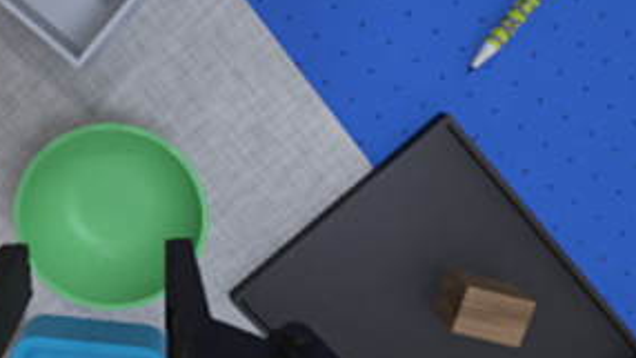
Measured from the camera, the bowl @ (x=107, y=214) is 260 mm away.
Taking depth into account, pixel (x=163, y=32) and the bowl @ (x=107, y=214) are 95 mm apart.
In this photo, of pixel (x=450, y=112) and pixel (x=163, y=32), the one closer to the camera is pixel (x=163, y=32).
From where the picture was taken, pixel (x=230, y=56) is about 262 mm away.
